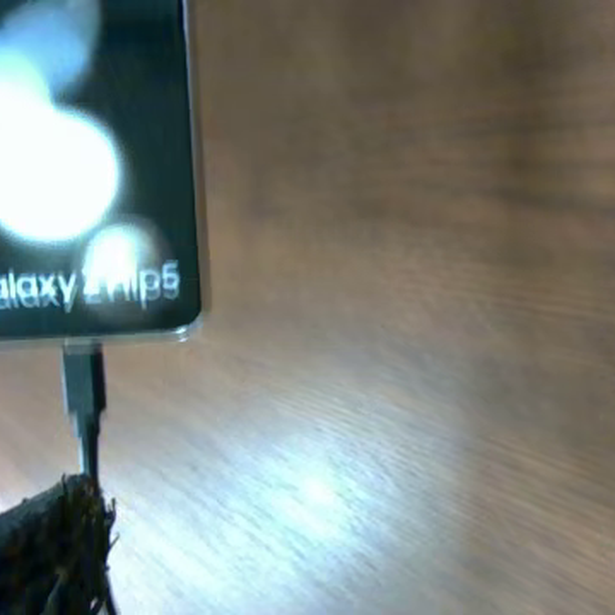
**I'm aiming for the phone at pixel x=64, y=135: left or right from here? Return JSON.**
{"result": "left"}

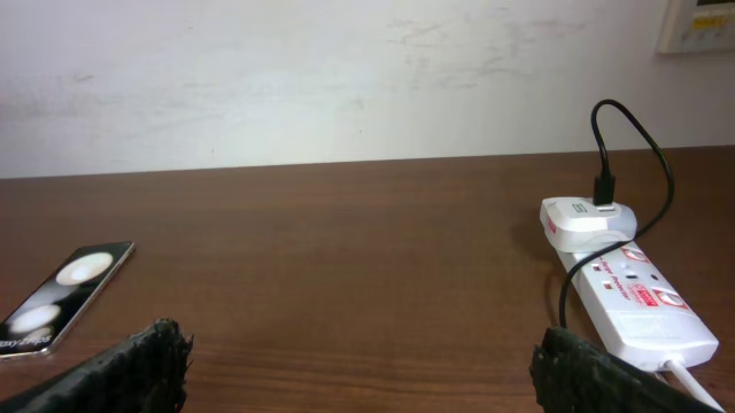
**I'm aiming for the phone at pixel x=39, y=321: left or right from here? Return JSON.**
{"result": "left"}

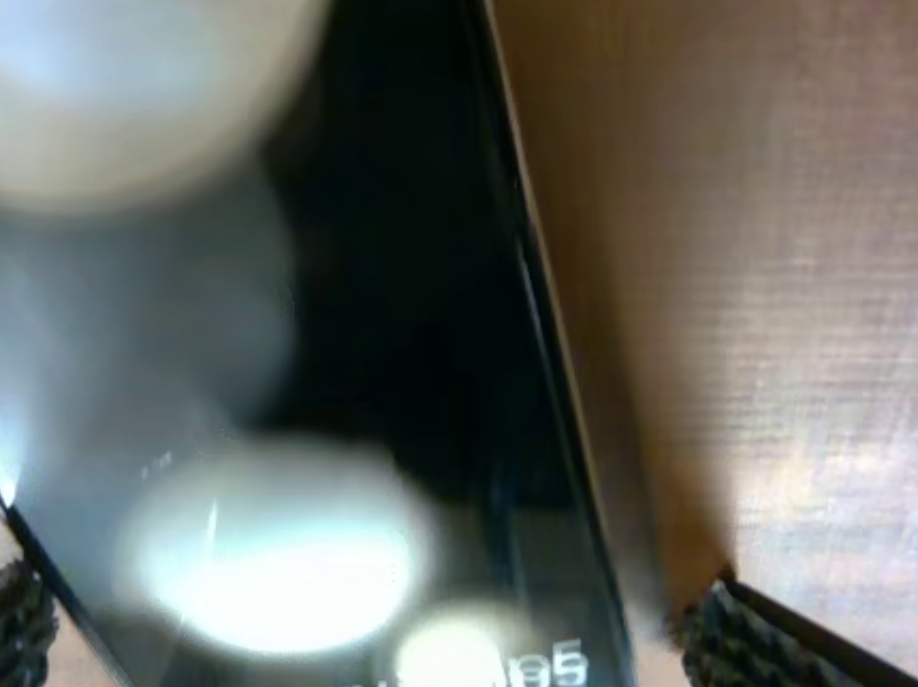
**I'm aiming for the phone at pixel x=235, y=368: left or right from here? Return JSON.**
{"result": "left"}

